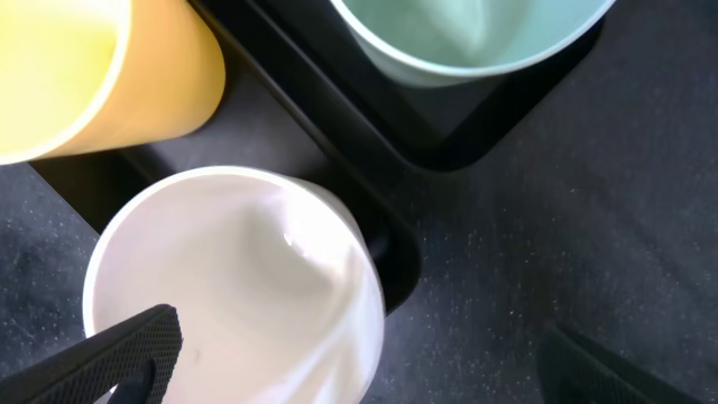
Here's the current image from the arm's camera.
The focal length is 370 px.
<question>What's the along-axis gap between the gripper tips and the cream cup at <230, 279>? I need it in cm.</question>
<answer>Around 5 centimetres to go.</answer>
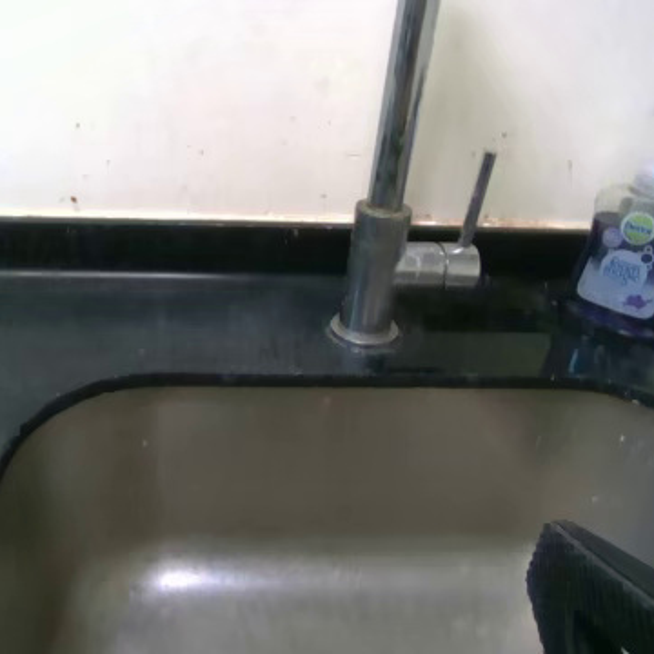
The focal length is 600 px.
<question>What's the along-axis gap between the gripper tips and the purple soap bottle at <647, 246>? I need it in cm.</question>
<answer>Around 33 centimetres to go.</answer>
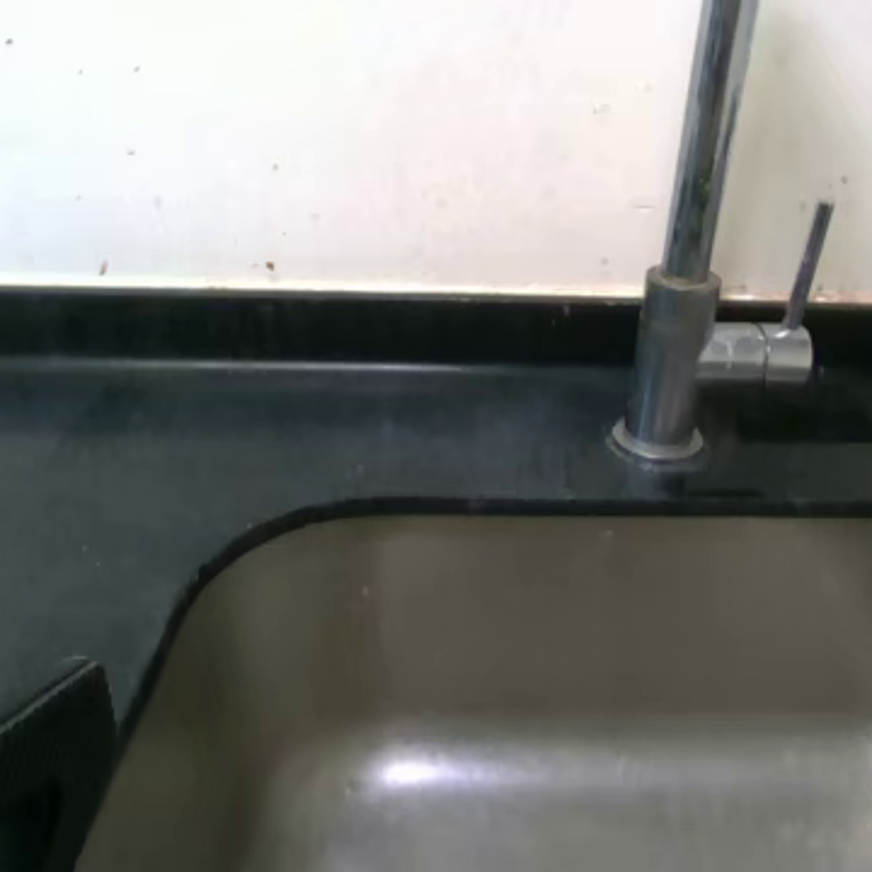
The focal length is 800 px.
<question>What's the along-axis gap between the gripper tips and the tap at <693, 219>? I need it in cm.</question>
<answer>Around 30 centimetres to go.</answer>
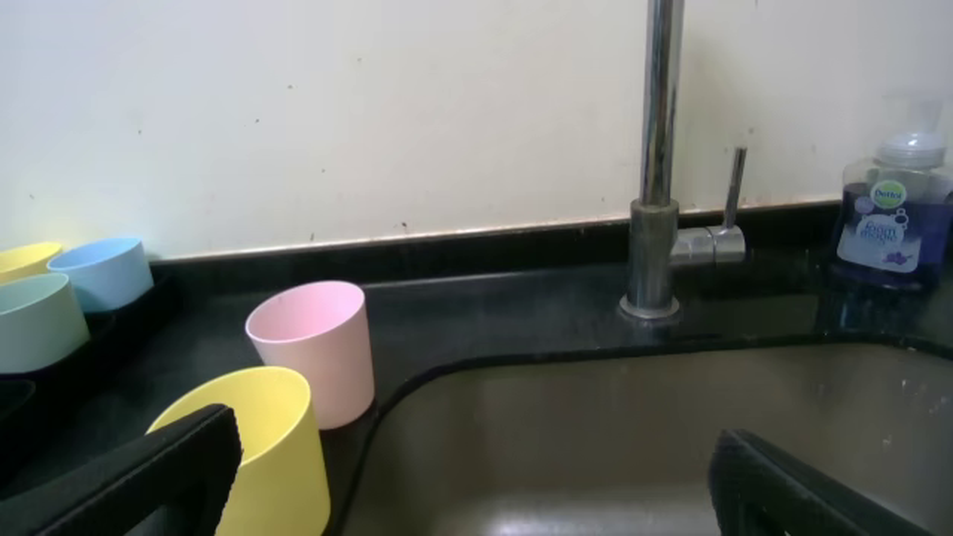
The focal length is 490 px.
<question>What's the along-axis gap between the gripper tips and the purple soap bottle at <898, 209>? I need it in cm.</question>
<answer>Around 30 centimetres to go.</answer>
